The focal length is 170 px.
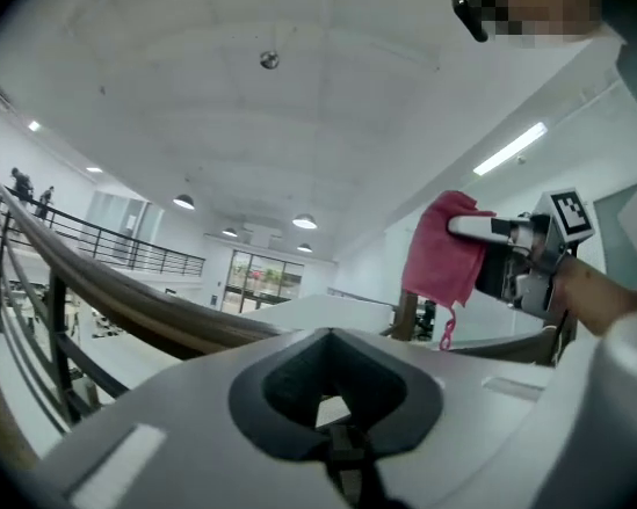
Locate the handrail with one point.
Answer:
(137, 295)

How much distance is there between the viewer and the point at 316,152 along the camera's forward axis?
9.805 feet

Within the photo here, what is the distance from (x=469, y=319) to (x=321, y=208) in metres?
4.370

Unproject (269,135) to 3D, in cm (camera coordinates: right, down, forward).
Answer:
(-89.6, -211.9, 271.7)

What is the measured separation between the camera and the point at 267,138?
2807 mm

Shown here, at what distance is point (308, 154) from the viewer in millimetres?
3081

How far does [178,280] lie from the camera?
5109 millimetres

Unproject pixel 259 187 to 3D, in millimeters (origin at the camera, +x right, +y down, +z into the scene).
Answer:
(-1589, -1775, 4397)

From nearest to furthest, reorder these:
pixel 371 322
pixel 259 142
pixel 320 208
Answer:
pixel 371 322 < pixel 259 142 < pixel 320 208

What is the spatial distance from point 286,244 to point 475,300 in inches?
218.34

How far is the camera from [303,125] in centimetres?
242.3

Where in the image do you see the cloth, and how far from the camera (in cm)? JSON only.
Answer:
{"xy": [443, 255], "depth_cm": 20.2}

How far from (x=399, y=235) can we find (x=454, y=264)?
2733 mm

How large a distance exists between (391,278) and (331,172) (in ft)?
8.094

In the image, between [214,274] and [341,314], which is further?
[214,274]

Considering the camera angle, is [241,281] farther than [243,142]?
Yes

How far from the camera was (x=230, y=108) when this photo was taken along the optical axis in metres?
2.169

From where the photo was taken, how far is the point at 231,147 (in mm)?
3106

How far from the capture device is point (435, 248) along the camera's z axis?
20.9cm
